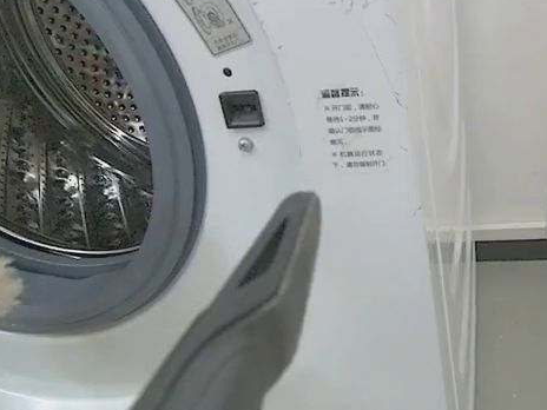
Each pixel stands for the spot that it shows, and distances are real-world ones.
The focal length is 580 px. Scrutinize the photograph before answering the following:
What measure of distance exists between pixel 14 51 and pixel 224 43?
584 millimetres

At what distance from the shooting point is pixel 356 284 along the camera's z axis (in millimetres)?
362

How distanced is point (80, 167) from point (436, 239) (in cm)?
54.4

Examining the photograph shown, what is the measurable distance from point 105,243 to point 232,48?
31.9cm

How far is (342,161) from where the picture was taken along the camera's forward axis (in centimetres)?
32.1

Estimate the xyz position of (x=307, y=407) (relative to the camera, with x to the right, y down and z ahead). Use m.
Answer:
(0.025, 0.146, 0.434)

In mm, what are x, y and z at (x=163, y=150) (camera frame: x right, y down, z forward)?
(-63, -33, 373)

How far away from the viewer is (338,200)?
334 mm

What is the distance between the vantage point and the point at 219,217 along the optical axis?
0.40 m

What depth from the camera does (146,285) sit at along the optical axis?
1.460ft

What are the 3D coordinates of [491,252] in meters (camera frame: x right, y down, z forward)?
(0.361, 0.082, 0.934)

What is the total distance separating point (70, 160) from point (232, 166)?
1.580 ft

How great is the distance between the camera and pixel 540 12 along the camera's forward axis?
710 millimetres

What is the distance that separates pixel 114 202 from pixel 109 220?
3.1cm

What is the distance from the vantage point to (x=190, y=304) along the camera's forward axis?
0.45 meters

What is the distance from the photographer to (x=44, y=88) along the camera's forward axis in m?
0.85

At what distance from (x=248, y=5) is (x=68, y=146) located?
1.832 feet

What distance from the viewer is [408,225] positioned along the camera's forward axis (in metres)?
0.33
